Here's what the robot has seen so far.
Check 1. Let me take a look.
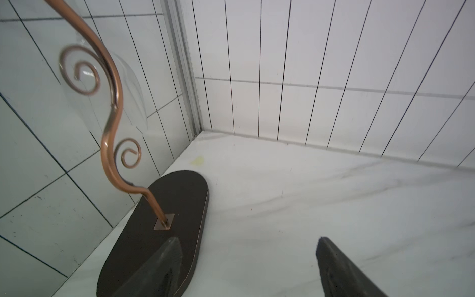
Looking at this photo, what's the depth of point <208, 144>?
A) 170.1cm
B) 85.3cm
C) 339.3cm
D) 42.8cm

D

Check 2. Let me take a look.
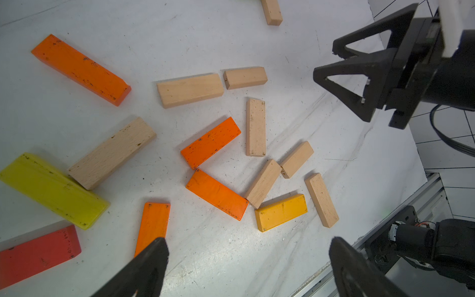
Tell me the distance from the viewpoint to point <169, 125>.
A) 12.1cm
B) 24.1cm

B

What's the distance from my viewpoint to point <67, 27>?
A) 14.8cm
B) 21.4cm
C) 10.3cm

B

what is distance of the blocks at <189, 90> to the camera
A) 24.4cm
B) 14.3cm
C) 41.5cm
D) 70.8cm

A

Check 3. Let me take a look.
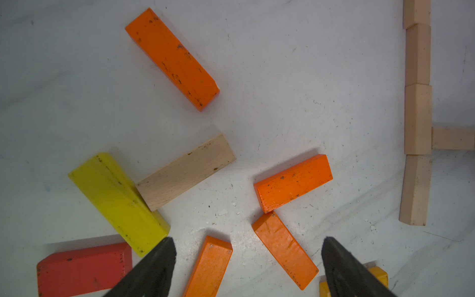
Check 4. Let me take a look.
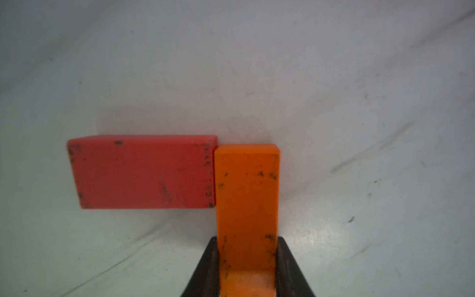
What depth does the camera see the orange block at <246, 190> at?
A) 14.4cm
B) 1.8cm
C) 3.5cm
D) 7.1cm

D

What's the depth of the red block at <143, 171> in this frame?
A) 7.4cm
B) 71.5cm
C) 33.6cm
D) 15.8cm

A

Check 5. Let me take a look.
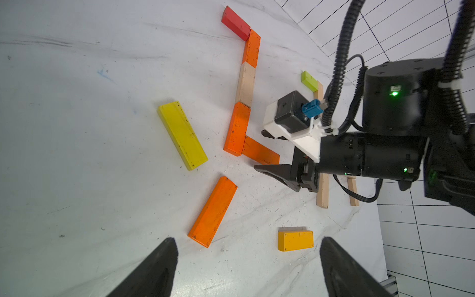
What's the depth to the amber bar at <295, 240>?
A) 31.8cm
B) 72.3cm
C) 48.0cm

A

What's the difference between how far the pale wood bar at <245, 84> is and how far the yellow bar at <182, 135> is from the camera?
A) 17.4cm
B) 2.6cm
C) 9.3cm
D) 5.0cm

C

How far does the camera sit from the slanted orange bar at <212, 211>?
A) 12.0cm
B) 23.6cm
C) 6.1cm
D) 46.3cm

B

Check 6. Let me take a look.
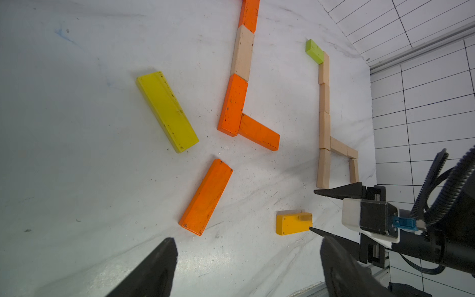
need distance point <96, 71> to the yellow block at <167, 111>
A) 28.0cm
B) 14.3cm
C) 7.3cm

C

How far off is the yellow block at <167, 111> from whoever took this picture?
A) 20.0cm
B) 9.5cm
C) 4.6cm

A

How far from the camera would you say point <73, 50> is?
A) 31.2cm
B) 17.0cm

B

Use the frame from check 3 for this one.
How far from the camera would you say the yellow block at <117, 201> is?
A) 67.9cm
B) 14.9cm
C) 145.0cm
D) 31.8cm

B

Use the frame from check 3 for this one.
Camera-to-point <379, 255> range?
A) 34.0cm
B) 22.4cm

B

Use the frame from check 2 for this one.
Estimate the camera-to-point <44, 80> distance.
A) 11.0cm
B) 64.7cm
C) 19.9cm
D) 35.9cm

C

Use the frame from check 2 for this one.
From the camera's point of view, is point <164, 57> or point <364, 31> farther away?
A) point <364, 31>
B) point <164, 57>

B

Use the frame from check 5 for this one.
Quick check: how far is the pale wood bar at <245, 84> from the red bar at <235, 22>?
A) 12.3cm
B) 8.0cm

A

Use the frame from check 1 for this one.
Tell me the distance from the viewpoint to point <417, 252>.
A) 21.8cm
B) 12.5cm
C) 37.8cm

A

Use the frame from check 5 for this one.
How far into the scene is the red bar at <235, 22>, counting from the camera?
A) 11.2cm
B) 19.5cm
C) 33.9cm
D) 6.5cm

C

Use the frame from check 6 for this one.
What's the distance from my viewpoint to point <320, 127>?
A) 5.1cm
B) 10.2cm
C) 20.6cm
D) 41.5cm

D

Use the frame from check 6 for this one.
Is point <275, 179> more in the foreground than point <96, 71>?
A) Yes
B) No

B

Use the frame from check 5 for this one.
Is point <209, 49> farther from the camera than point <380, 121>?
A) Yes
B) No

A

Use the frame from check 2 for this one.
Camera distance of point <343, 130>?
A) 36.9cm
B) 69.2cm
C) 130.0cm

A

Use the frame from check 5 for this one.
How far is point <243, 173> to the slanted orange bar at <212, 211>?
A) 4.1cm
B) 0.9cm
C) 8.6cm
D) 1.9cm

C

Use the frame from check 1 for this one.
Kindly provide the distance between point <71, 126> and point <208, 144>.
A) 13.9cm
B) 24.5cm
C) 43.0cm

B

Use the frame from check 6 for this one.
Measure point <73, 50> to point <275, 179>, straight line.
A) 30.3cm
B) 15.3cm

A

